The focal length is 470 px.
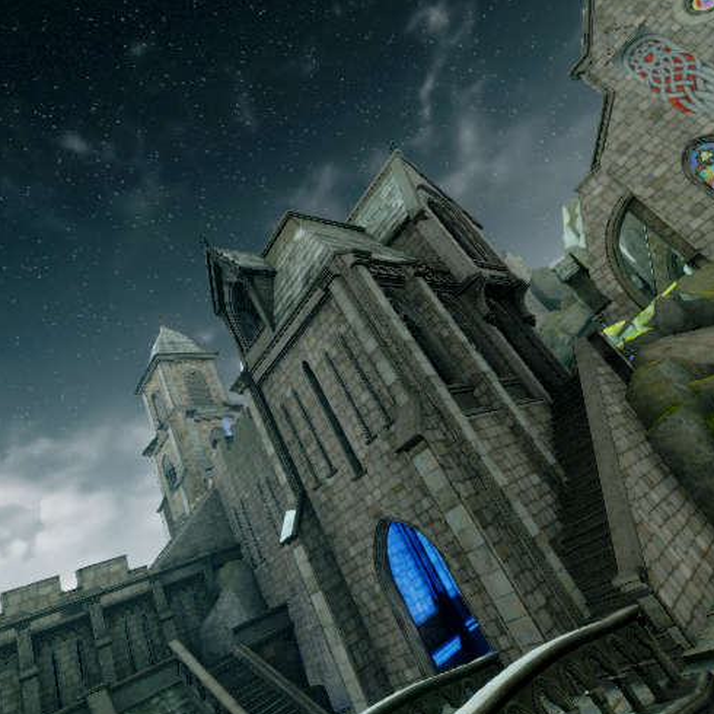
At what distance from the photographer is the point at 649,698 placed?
8591 millimetres

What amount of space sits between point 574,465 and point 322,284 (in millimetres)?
9575

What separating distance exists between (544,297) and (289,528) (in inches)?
2057

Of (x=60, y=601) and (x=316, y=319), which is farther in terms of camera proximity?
(x=60, y=601)

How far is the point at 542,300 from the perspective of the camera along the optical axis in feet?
200

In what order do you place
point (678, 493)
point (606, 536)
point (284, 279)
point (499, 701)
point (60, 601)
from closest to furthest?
point (499, 701) → point (606, 536) → point (678, 493) → point (284, 279) → point (60, 601)

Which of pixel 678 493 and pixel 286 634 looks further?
pixel 286 634

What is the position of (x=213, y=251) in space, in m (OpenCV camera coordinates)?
(-6.62, -4.87, 20.67)

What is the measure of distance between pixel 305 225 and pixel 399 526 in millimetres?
13242

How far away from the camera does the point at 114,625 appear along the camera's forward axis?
845 inches

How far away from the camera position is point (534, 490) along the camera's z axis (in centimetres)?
1384

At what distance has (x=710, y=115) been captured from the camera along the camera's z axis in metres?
21.5

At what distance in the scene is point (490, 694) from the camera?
5.41 meters

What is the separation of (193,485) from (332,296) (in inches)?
911

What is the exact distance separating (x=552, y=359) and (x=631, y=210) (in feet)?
30.2

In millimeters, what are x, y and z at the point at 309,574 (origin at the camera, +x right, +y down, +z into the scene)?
(-1657, 7234, 15857)

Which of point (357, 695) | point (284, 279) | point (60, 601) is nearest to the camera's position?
point (357, 695)

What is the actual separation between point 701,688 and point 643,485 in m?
5.67

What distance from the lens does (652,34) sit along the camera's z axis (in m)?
22.8

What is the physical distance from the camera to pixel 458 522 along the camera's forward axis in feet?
38.9

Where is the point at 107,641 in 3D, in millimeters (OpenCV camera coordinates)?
(-11095, 12513, 20352)

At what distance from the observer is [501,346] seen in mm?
19212

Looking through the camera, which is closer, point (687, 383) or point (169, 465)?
point (687, 383)
